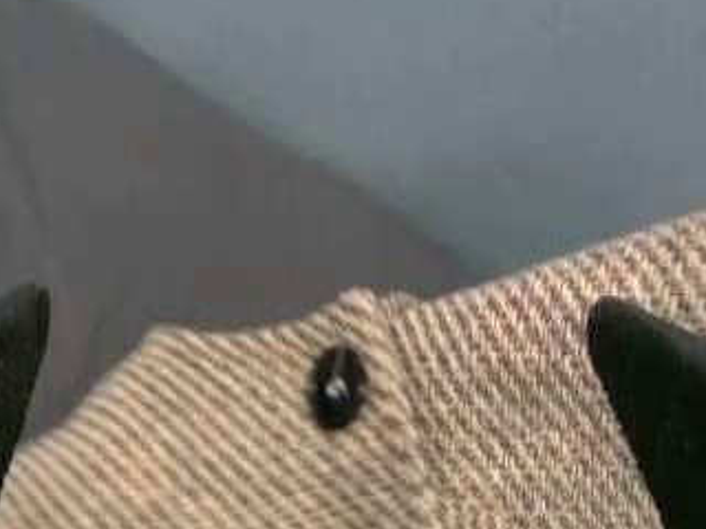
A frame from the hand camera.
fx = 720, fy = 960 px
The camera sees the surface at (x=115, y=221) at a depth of 41.0 centimetres.
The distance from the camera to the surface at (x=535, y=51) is 50.4 centimetres.
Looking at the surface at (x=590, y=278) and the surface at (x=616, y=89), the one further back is the surface at (x=616, y=89).
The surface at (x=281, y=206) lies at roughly 49.4 centimetres from the camera.
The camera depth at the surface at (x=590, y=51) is 49.9 centimetres.
